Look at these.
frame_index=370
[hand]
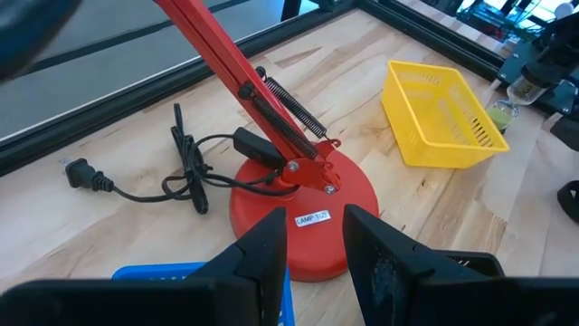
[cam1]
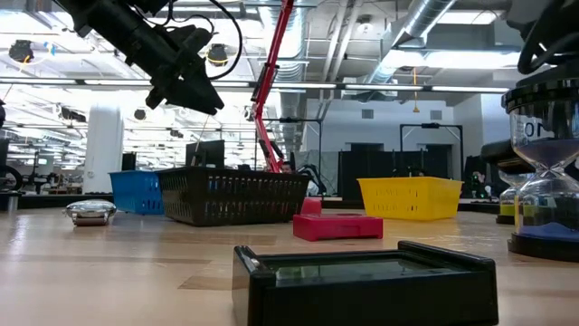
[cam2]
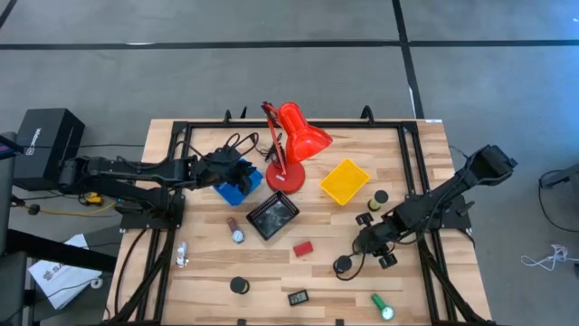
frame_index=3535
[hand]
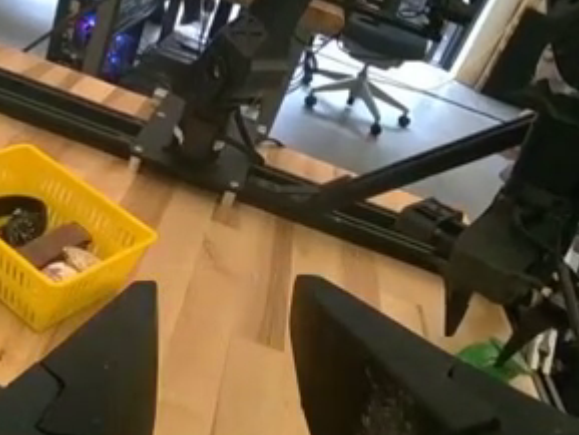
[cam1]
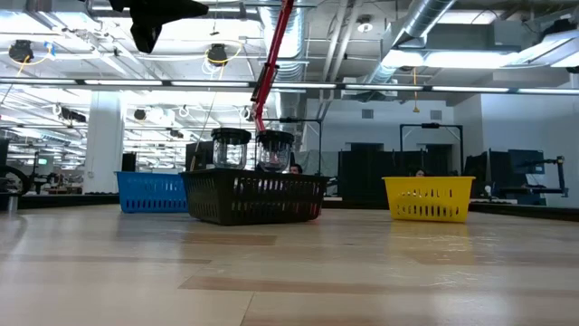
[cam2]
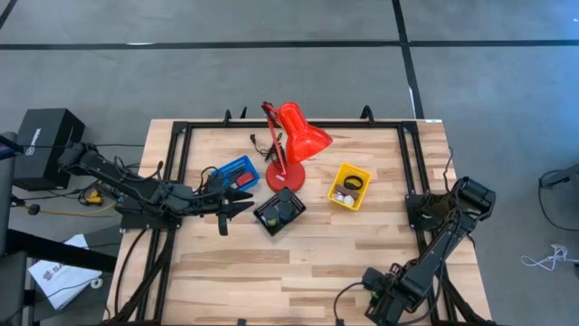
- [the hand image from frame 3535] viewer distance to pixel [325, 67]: 3876 mm.
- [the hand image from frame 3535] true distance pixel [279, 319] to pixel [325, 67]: 3464 mm.
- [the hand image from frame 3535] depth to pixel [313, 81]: 3753 mm.
